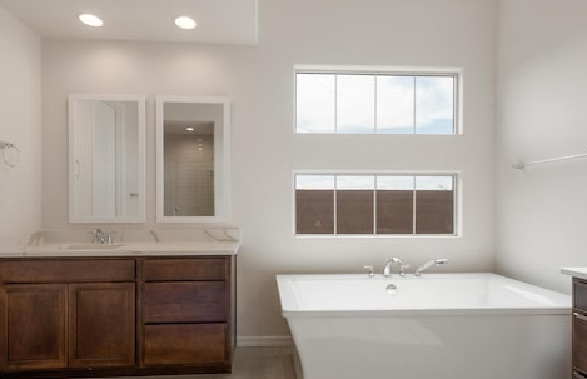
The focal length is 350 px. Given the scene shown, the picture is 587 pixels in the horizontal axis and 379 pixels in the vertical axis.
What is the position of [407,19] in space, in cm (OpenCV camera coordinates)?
(93, -139, 307)

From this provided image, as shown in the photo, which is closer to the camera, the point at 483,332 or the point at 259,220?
the point at 483,332

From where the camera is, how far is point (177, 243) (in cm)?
269

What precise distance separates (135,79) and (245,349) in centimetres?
232

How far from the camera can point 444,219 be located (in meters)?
3.11

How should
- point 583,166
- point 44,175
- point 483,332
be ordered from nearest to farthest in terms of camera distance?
point 483,332, point 583,166, point 44,175

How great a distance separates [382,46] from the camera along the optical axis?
9.97ft

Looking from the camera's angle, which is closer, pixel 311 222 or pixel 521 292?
pixel 521 292

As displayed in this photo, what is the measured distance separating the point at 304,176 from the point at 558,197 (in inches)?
68.9

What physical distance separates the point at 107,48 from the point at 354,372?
9.56 feet

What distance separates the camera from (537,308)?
1.92 meters

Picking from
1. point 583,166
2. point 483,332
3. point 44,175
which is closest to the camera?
point 483,332

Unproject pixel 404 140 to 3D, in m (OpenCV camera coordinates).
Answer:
(0.92, -0.40, 3.02)

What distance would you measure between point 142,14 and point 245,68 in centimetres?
83

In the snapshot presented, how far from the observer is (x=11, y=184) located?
2.33 metres

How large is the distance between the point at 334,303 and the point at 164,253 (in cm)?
127

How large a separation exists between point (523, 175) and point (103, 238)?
127 inches

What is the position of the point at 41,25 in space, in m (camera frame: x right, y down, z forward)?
(-1.83, -1.18, 2.54)

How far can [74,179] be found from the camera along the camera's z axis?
2702mm

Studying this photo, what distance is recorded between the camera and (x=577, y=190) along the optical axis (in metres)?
2.28

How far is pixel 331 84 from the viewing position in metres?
3.11

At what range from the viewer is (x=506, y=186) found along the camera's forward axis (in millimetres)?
2933

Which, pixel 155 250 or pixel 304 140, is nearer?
pixel 155 250
